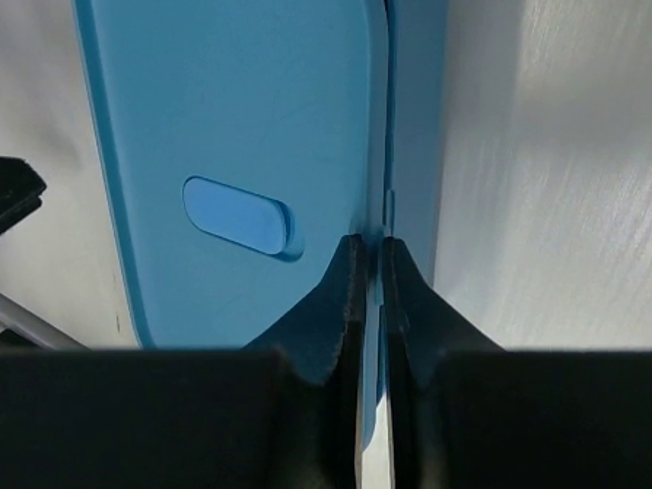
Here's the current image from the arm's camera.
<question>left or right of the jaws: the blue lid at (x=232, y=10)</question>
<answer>For the blue lid at (x=232, y=10), it's left.</answer>
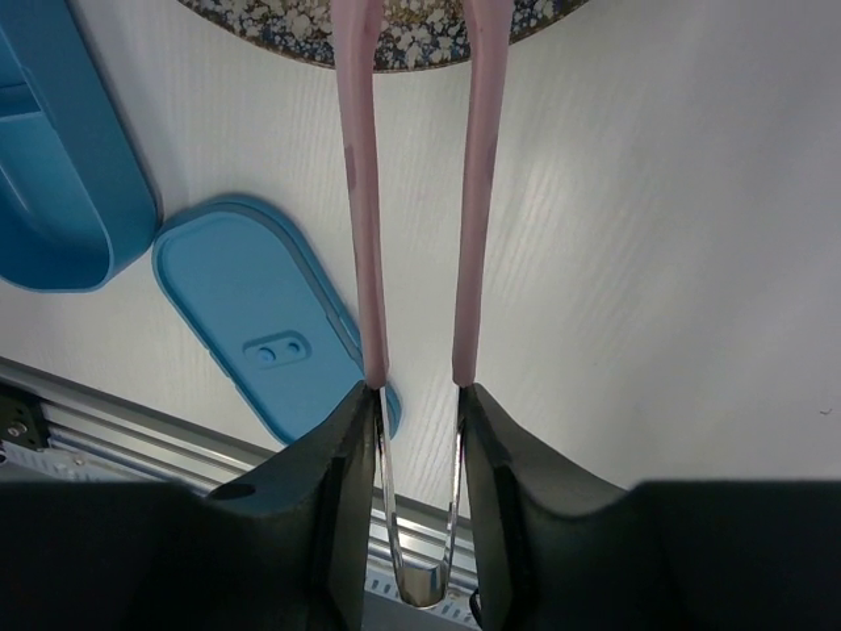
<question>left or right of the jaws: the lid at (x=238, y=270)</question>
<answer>For the lid at (x=238, y=270), it's left.</answer>
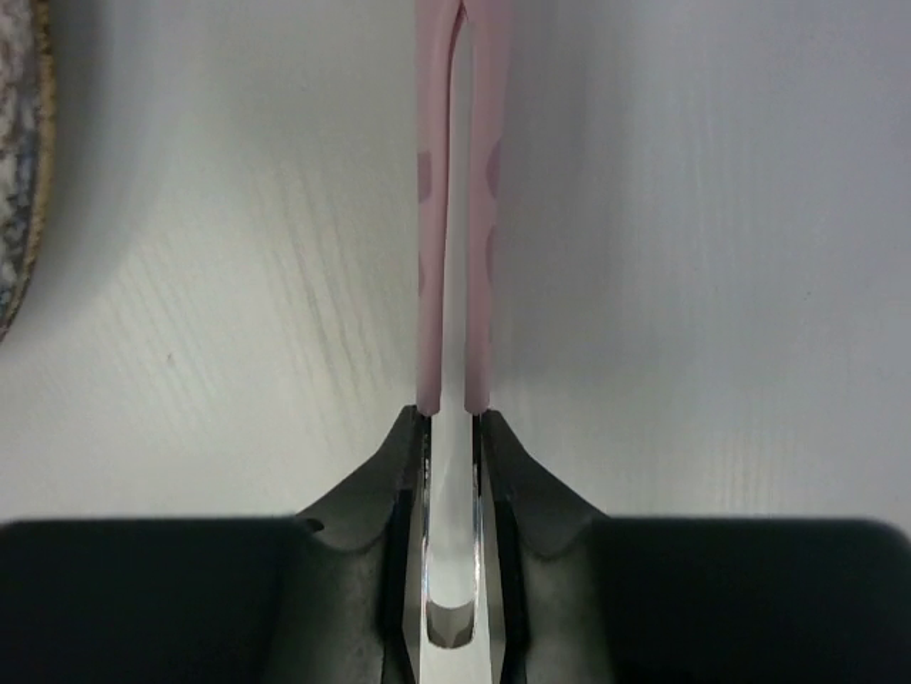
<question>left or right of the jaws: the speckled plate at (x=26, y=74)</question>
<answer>For the speckled plate at (x=26, y=74), it's left.</answer>
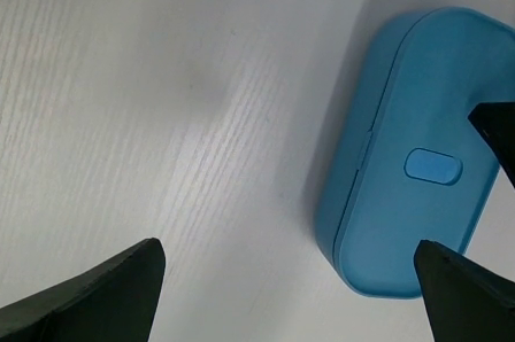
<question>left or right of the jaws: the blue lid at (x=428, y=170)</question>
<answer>For the blue lid at (x=428, y=170), it's right.</answer>
